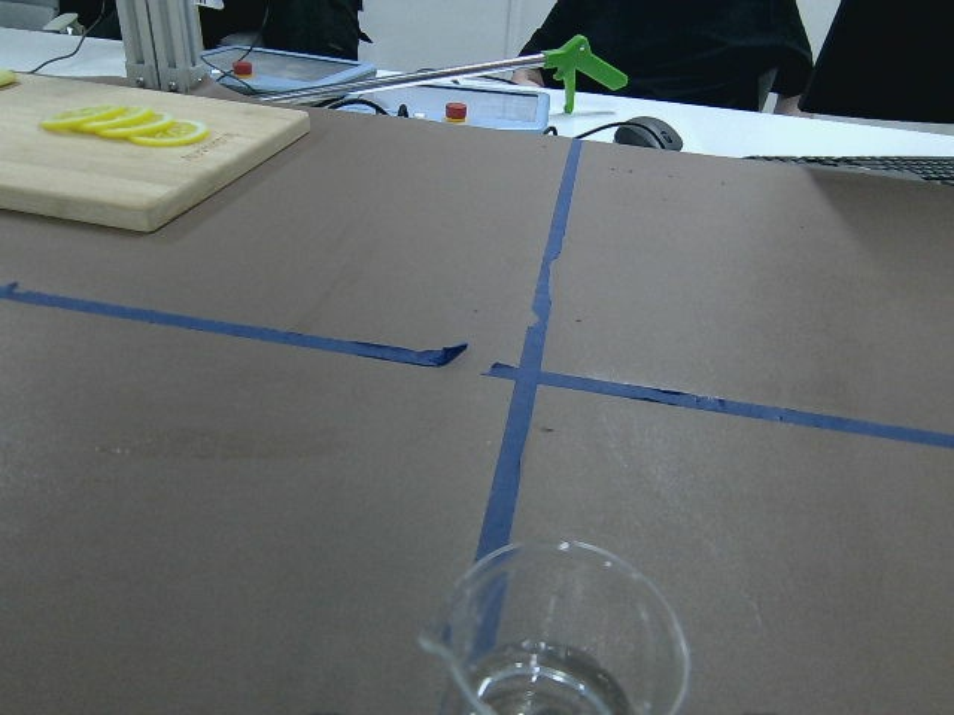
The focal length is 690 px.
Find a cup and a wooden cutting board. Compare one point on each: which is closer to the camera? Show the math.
Cup: at (552, 629), depth ≈ 21.0 cm
Wooden cutting board: at (64, 175), depth ≈ 43.7 cm
Depths: 21.0 < 43.7
Closer to the camera: cup
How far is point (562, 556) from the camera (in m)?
0.234
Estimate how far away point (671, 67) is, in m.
1.383
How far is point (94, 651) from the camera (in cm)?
19.3
